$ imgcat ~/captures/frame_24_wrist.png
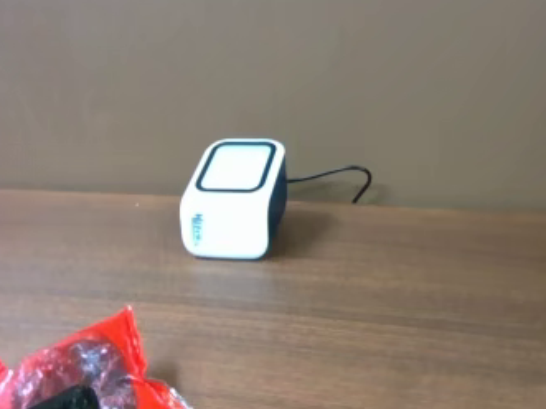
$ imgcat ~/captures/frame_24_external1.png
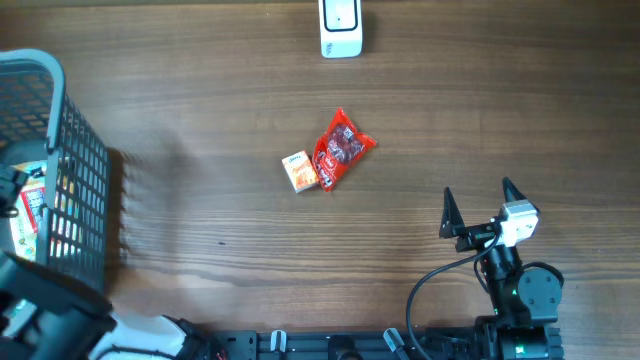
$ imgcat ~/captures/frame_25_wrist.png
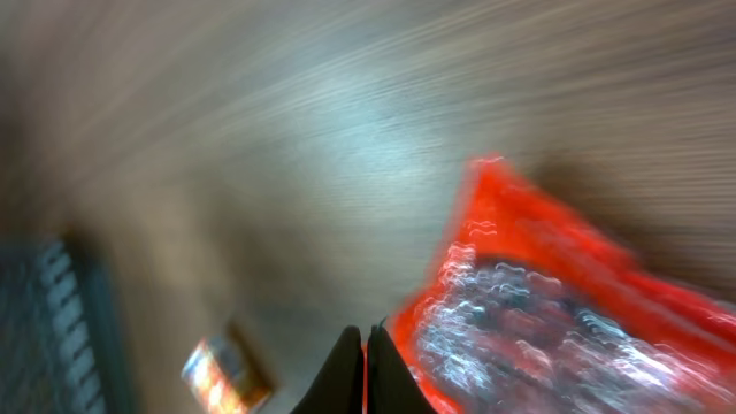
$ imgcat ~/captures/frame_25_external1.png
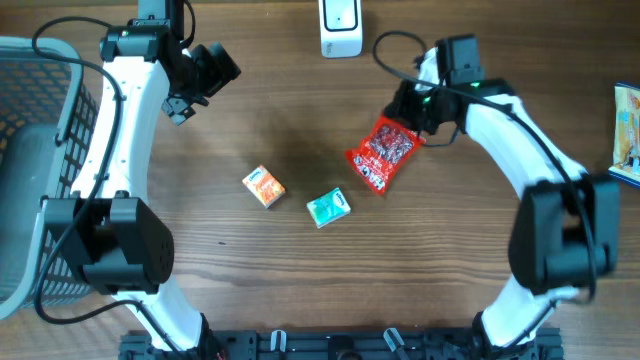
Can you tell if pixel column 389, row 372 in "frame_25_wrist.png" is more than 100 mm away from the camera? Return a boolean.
false

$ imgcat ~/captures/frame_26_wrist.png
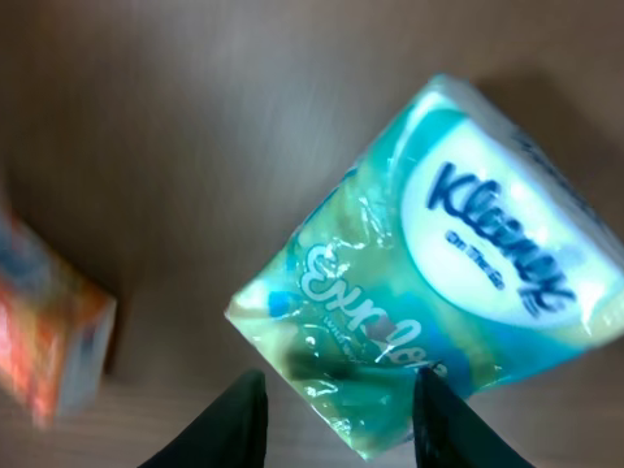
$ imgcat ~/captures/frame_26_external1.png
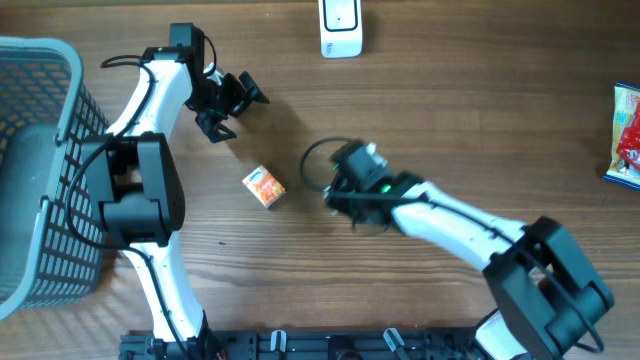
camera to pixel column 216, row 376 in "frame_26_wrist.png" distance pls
156 mm or so.

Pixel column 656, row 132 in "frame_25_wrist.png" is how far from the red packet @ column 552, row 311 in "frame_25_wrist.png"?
It's about 77 mm.

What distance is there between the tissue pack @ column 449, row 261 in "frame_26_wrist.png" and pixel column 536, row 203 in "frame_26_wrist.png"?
Estimated: 17 mm.

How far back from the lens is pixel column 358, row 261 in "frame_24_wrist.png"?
Depth: 514 mm.

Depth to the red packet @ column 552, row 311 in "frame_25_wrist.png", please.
I'd say 152 mm.

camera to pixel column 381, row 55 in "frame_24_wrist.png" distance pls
Depth: 567 mm.

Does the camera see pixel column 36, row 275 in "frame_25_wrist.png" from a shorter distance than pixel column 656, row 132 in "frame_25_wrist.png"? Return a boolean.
false

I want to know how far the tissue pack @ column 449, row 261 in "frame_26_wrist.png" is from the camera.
I'd estimate 73 mm.

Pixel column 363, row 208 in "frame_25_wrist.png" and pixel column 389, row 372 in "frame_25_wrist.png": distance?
Best guess: 153 mm.

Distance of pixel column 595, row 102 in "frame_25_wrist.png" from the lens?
Its depth is about 142 mm.

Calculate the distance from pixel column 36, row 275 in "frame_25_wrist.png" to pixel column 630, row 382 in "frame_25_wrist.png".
They're about 588 mm apart.

